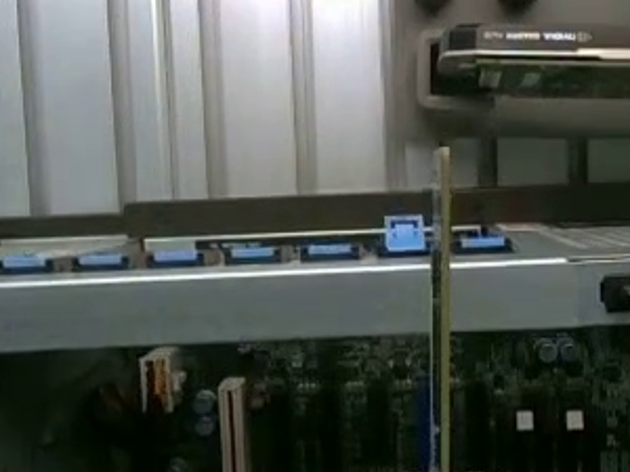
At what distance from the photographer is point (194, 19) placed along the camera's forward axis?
36.7 cm

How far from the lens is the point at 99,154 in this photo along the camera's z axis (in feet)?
1.228

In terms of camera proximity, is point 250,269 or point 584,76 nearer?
point 250,269

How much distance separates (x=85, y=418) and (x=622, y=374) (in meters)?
0.214

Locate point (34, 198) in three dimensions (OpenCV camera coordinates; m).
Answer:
(-0.122, -0.017, 0.378)

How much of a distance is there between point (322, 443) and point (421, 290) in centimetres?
17.7

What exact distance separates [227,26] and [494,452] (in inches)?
8.51

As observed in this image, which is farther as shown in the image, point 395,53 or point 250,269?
point 395,53

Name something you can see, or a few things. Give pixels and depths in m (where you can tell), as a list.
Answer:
- ram (442, 315)
- motherboard (616, 420): 0.339 m

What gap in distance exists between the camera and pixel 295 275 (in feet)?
0.651

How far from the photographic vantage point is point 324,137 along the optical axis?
0.363 meters

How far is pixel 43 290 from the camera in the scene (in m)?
0.205

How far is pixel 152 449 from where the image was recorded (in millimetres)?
348

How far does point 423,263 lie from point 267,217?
16.0cm

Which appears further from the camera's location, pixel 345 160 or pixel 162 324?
pixel 345 160

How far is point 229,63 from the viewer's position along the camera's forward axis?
1.201ft

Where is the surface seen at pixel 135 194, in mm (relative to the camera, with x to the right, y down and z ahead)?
(-78, -18, 373)

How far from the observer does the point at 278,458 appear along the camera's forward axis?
0.354 metres
